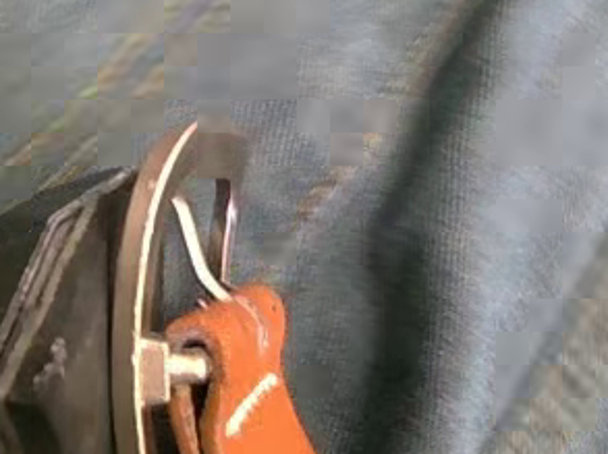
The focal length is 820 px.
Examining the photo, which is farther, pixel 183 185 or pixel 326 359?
pixel 326 359

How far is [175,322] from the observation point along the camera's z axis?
0.092 metres

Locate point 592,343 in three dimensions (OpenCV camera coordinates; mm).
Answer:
(53, 21, 151)

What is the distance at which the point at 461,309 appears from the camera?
0.444 feet

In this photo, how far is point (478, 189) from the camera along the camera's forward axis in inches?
5.66

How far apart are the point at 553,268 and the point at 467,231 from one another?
2.1 centimetres

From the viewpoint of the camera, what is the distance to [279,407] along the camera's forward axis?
9.4cm

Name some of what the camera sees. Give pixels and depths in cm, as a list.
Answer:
- buckle [156, 376]: 8.1 cm

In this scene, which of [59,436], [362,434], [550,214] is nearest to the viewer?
[59,436]

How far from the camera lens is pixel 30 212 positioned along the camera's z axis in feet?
0.257

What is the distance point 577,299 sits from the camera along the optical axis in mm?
152

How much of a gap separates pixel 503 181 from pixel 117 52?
71 mm

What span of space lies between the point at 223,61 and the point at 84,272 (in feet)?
0.229

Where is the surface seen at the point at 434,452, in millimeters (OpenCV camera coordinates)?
(19, 34, 124)

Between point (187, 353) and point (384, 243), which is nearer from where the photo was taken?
point (187, 353)

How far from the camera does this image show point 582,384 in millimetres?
147

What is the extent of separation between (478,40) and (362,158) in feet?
0.129

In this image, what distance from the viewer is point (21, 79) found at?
12.1 centimetres
